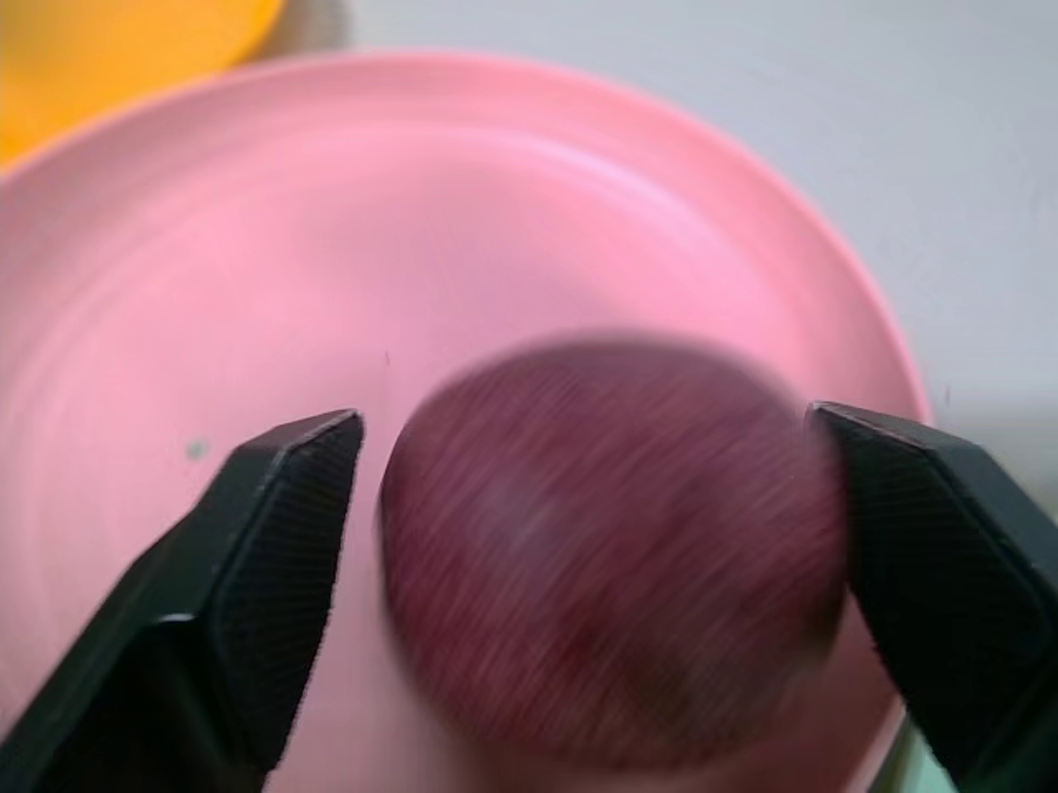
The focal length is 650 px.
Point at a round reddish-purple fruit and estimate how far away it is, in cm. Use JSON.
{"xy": [602, 554], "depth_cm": 7.2}
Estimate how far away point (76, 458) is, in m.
0.122
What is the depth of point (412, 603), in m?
0.081
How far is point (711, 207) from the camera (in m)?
0.158
